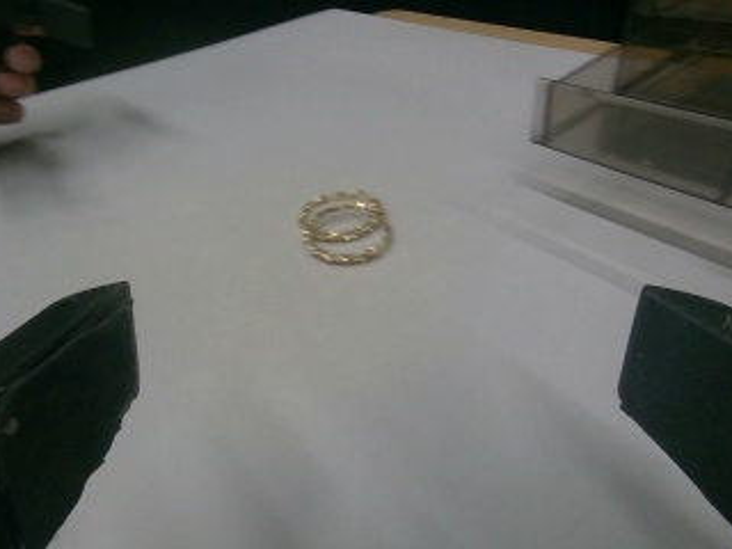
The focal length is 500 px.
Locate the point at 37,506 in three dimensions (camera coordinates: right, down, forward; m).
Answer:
(-0.041, 0.029, 0.059)

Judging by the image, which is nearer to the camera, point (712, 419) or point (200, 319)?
point (712, 419)

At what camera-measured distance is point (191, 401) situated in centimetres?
17.4

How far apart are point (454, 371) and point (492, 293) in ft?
0.146

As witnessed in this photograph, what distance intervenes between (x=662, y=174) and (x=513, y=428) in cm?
11.7

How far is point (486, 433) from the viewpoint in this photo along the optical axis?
0.520ft

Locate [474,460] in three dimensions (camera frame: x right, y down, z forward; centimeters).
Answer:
(3.2, 5.6, 15.2)

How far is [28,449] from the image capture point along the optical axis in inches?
2.24

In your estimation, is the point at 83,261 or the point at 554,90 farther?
the point at 83,261

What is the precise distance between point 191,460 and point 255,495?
0.026 meters

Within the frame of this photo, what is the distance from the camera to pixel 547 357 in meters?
0.180

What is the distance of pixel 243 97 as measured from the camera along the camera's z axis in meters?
0.411

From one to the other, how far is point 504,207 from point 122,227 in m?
0.204

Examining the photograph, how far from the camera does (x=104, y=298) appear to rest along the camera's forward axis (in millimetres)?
78

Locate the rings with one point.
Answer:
(346, 229)

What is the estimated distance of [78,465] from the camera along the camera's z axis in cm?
6.8

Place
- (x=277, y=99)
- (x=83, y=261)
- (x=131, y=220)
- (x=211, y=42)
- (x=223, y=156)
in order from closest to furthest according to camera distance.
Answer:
(x=83, y=261), (x=131, y=220), (x=223, y=156), (x=277, y=99), (x=211, y=42)

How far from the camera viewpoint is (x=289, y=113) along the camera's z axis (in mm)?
375
